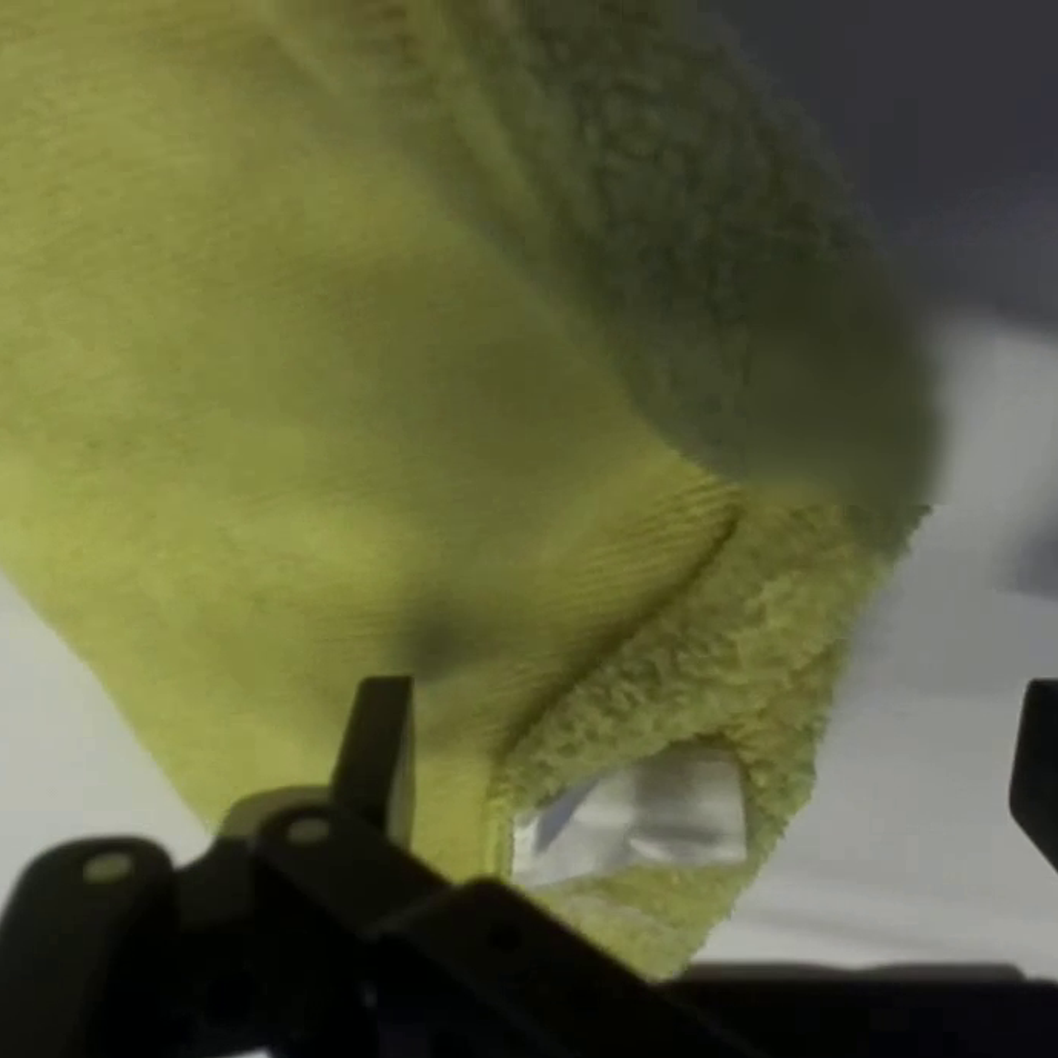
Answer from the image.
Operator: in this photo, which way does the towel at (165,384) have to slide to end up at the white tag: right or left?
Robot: right
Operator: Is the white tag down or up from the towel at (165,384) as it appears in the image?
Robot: down
